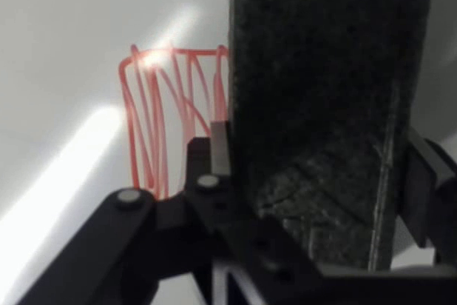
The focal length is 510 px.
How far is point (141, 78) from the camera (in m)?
0.18
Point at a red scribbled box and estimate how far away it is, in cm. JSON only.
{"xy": [146, 120], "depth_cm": 18.6}
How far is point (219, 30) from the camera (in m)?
0.17
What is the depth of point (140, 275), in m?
0.11
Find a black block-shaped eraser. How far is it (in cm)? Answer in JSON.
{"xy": [331, 39], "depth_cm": 13.3}
